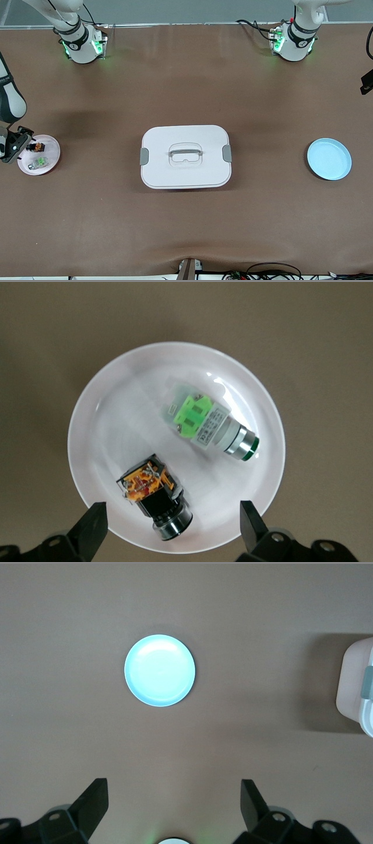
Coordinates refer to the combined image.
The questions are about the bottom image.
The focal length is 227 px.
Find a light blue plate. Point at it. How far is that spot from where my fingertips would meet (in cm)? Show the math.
Where the fingertips would meet: pixel (174, 791), depth ≈ 16.4 cm
Light blue plate: pixel (160, 670), depth ≈ 59.8 cm
Ahead = object depth − fingertip depth = 59.8 − 16.4 = 43.4 cm
Right of the fingertips ≈ -6.5 cm
Down from the fingertips ≈ -15.9 cm
Straight-line distance = √(ahead² + right² + down²) = √(43.4² + (-6.5)² + (-15.9)²) = 46.7 cm
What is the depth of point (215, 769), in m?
0.651
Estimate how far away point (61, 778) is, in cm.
68.4
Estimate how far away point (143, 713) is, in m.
0.630
